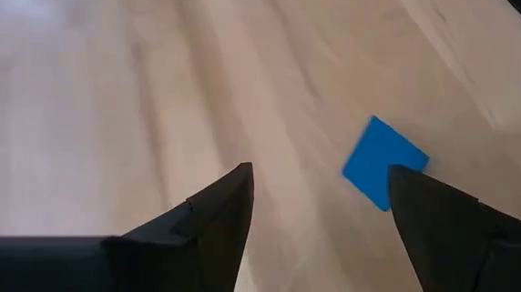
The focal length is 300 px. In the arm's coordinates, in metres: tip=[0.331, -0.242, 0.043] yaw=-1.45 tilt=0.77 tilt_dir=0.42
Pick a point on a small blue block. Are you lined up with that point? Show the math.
Small blue block: pixel (383, 149)
Spot straight below the gripper: (340, 201)
Error right in the picture ≈ 0.024 m
Error up in the picture ≈ 0.018 m
Picture right, in the arm's axes = (cos(yaw), sin(yaw)) = (cos(-1.45), sin(-1.45)) = (0.121, -0.993)
Picture up, in the arm's axes = (-sin(yaw), cos(yaw)) = (0.993, 0.121)
Move = error right · picture right + error up · picture up = 0.024 · (0.121, -0.993) + 0.018 · (0.993, 0.121) = (0.021, -0.022) m
Goal = tip + move = (0.331, -0.242) + (0.021, -0.022) = (0.352, -0.264) m
Length of the move = √(0.021² + (-0.022)²) = 0.030 m
Lined up (within 0.02 m)? 0.030 ≥ 0.02, so no
